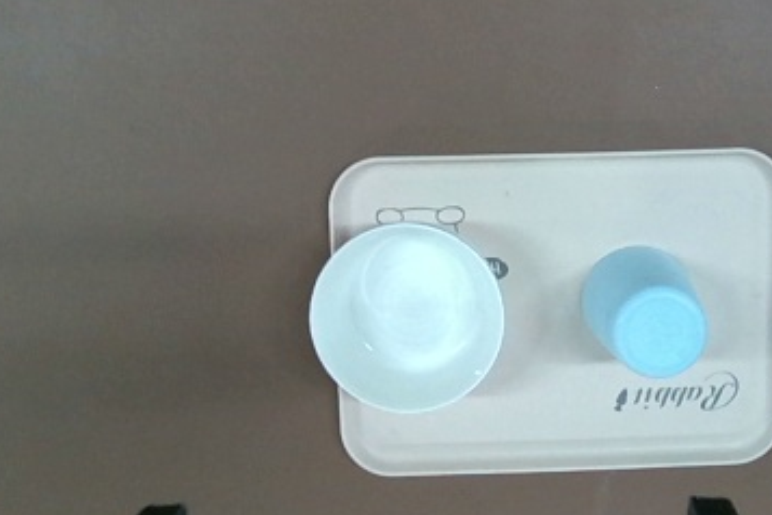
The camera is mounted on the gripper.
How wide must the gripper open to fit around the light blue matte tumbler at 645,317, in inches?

About 2.5 inches.

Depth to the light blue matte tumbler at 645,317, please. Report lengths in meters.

The camera is 0.491 meters from the light blue matte tumbler at 645,317.

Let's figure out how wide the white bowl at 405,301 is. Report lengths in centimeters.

The white bowl at 405,301: about 11.9 centimeters.

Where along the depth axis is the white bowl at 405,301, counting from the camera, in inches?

The camera is 21.8 inches from the white bowl at 405,301.

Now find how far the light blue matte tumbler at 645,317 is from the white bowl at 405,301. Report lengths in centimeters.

That's roughly 16.0 centimeters.

